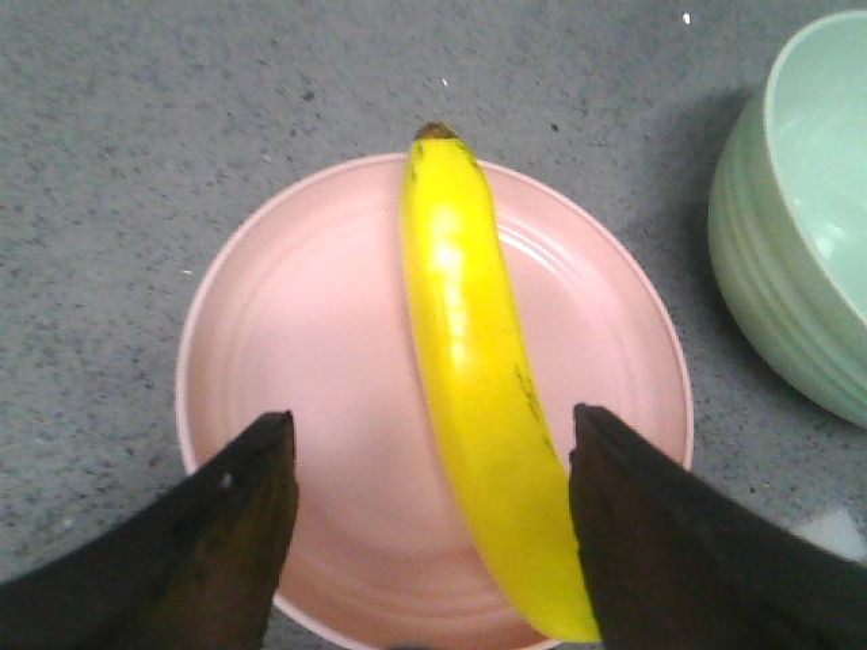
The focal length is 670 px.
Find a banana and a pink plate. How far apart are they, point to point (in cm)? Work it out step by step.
Banana: at (473, 393), depth ≈ 21.6 cm
Pink plate: at (283, 366), depth ≈ 25.4 cm
Gap across the image ≈ 7.0 cm
Depth gap = 25.4 − 21.6 = 3.8 cm
Distance = √(gap across the image² + depth gap²) = √(7.0² + 3.8²) = 8.0 cm
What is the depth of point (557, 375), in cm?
28.3
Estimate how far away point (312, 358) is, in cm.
26.0
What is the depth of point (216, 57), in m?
0.31
